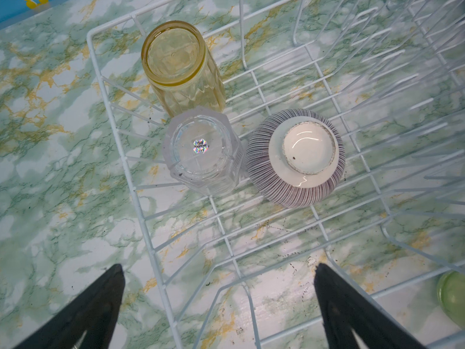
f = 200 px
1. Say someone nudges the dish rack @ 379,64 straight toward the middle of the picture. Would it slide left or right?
left
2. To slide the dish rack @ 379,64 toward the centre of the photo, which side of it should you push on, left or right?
right
